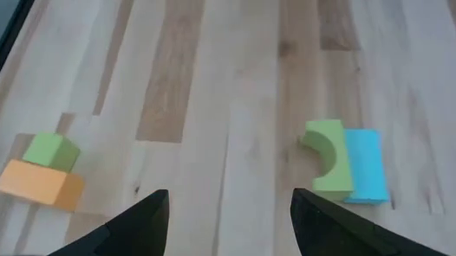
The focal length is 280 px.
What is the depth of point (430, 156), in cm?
23.8
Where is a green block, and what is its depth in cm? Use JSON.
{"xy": [51, 152], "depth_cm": 24.6}
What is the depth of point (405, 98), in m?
0.26
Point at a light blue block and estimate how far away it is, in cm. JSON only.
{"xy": [369, 194], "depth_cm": 21.6}
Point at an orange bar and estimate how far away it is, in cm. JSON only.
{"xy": [51, 187], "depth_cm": 23.3}
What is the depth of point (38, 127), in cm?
29.5
